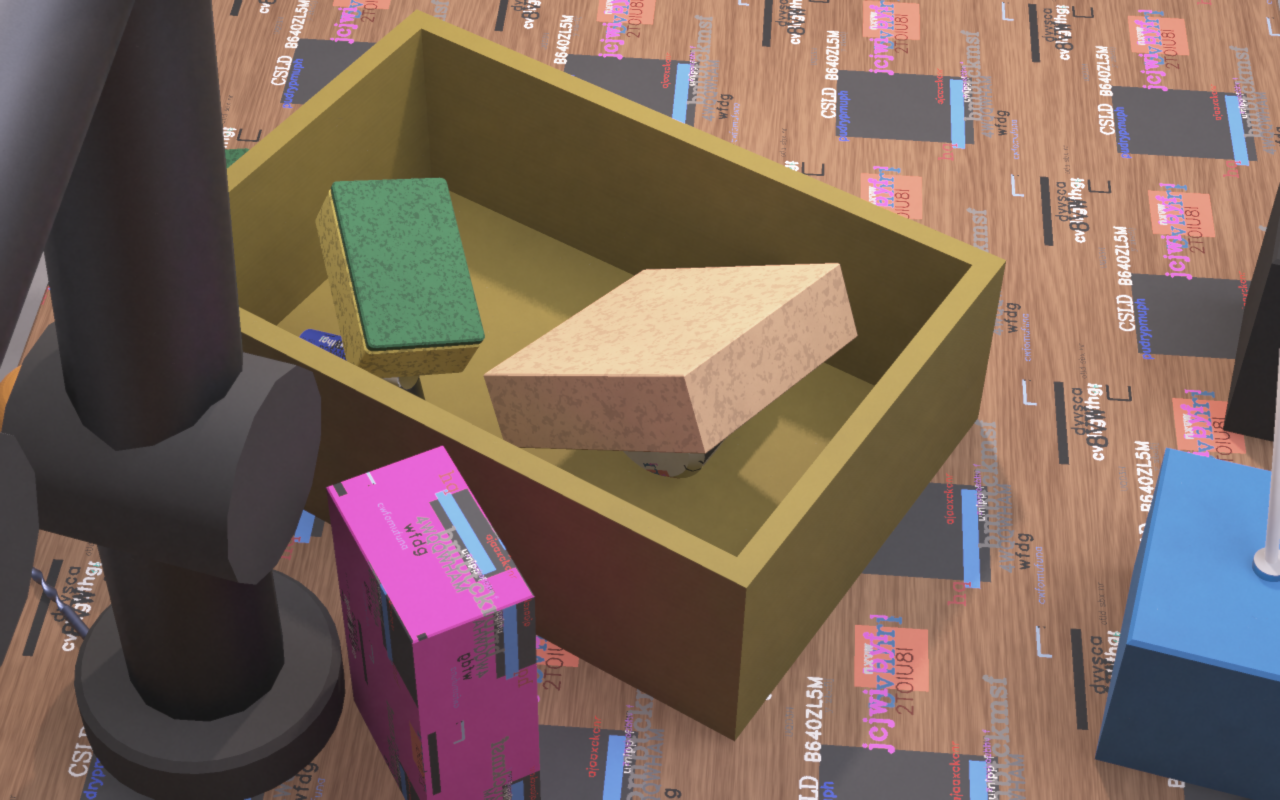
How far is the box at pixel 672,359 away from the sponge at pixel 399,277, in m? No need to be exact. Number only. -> 0.18
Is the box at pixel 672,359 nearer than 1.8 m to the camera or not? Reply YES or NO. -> YES
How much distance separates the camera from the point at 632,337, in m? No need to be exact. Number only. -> 1.14
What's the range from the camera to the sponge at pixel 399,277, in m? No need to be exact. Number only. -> 1.19
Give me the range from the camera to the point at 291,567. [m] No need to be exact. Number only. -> 1.19
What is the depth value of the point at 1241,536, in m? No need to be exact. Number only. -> 1.09
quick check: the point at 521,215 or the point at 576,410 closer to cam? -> point at 576,410
